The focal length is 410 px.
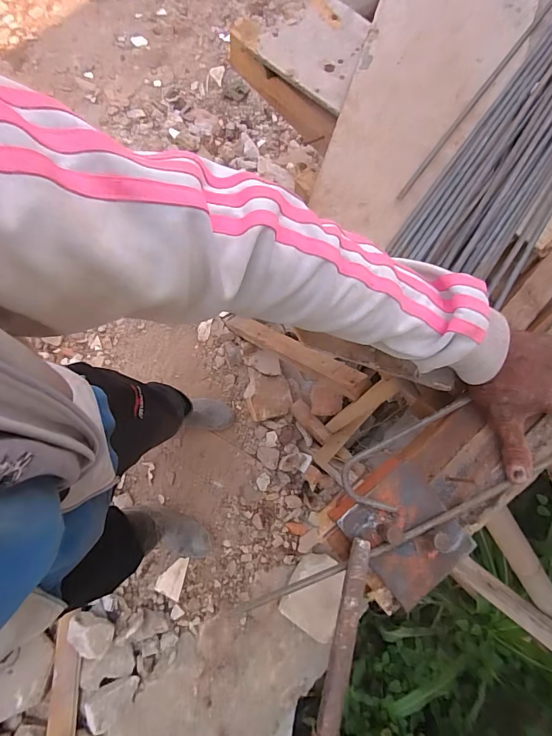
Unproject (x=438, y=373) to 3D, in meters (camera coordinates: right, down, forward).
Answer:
(0.168, 0.005, 0.422)

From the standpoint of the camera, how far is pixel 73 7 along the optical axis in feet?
6.481

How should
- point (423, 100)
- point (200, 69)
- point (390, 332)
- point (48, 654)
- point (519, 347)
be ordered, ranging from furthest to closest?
point (200, 69) → point (48, 654) → point (423, 100) → point (519, 347) → point (390, 332)

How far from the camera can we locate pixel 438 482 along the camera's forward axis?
15.72 inches

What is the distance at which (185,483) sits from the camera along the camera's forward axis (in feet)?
4.507

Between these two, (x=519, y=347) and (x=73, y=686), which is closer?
(x=519, y=347)

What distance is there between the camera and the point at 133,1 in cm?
193.8

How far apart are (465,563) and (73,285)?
1.122 metres

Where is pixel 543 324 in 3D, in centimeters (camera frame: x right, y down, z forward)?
(28.9, -4.7, 44.1)

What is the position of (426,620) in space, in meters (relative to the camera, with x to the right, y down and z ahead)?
(0.557, 0.930, 1.509)

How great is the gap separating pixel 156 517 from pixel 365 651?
1.017 m

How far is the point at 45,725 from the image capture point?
116.2 centimetres

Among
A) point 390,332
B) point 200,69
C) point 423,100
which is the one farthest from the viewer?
point 200,69

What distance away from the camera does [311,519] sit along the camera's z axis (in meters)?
1.305

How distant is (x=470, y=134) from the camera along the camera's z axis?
0.498 m

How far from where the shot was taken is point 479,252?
440mm

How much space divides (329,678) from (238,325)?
119.8cm

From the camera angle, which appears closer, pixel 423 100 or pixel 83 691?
pixel 423 100

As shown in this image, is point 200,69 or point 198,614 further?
point 200,69

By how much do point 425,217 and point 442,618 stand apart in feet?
4.815

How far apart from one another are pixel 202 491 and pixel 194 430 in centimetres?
20.4

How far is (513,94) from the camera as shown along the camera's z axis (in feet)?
1.678

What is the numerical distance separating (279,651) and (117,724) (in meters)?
0.497
